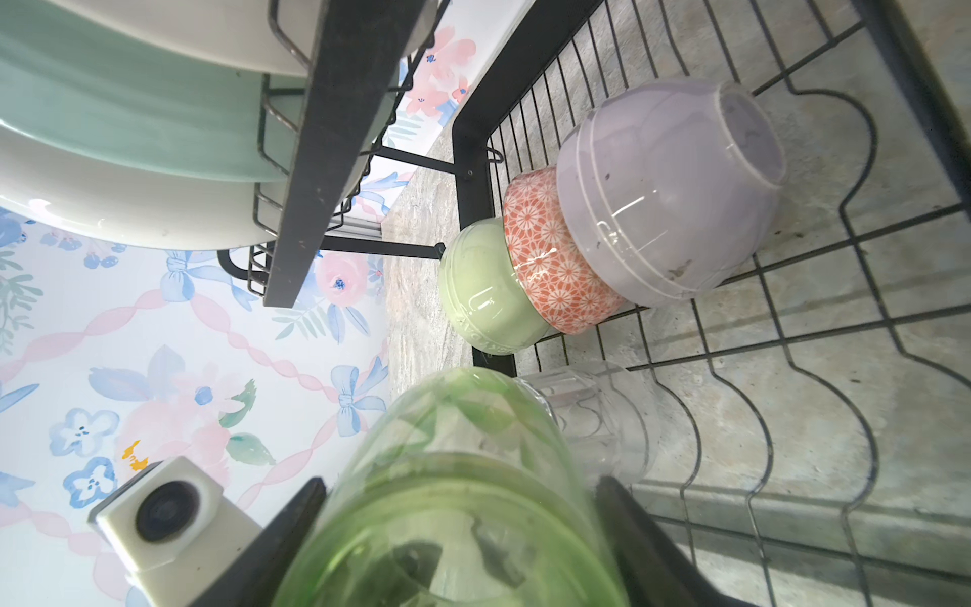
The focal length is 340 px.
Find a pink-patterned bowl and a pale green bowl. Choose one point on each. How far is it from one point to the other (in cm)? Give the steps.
Pink-patterned bowl: pixel (574, 300), depth ≈ 20.5 cm
Pale green bowl: pixel (493, 317), depth ≈ 25.9 cm
Gap across the image ≈ 4.5 cm
Depth gap = 25.9 − 20.5 = 5.4 cm
Total distance = √(gap across the image² + depth gap²) = √(4.5² + 5.4²) = 7.0 cm
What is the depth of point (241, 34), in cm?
8.2
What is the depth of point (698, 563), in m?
0.220
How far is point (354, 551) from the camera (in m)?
0.067
